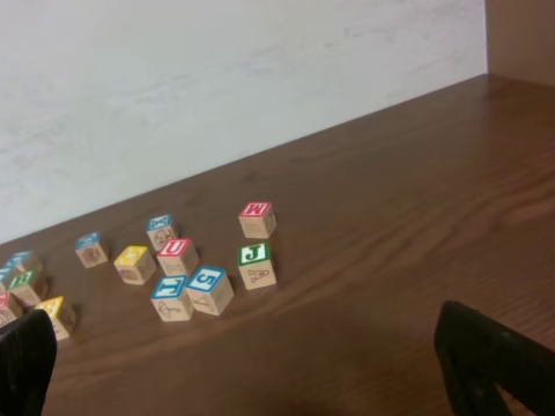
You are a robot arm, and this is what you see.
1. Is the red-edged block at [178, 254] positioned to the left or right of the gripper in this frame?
left
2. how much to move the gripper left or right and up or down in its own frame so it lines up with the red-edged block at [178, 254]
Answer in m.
left by 0.064 metres; down by 0.137 metres
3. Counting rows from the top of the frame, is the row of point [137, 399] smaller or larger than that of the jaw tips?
larger
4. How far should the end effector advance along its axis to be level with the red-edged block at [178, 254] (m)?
0.263 metres
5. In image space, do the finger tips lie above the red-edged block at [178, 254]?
no
